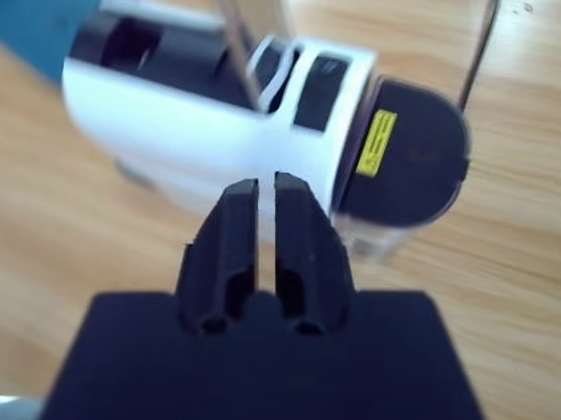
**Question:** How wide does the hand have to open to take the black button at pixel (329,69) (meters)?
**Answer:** 0.018 meters.

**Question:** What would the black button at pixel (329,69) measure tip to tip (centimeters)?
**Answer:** 4.3 centimeters.

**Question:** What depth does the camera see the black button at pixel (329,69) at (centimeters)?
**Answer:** 21.9 centimeters.

